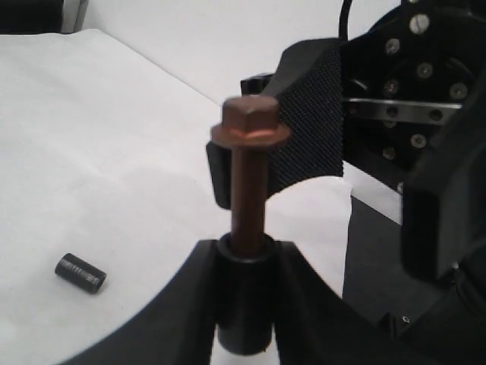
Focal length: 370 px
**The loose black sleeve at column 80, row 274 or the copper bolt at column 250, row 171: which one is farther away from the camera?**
The loose black sleeve.

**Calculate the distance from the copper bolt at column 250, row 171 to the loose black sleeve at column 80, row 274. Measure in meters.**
0.23 meters.

